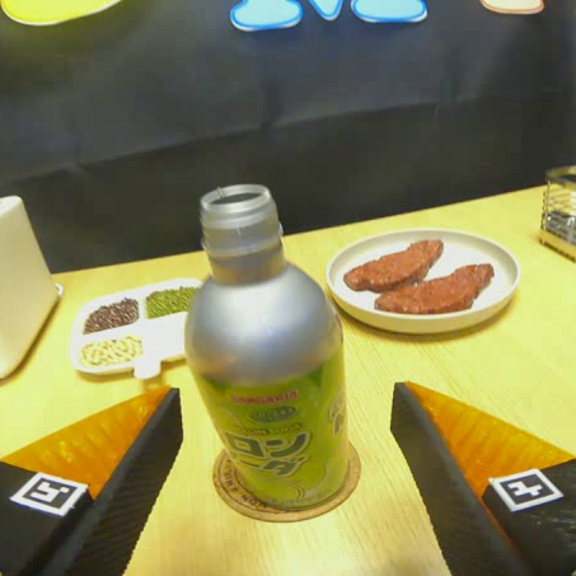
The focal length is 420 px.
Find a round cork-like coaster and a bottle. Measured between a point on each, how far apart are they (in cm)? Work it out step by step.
Round cork-like coaster: pixel (229, 485), depth ≈ 20.2 cm
Bottle: pixel (262, 319), depth ≈ 13.2 cm
Difference across the image ≈ 14.2 cm
Depth difference = 20.2 − 13.2 = 7.0 cm
Straight-line distance = √(difference across the image² + depth difference²) = √(14.2² + 7.0²) = 15.8 cm
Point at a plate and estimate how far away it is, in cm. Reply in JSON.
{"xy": [466, 249], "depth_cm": 46.6}
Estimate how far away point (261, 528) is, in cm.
17.5
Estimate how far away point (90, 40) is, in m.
0.523
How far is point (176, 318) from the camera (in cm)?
39.6
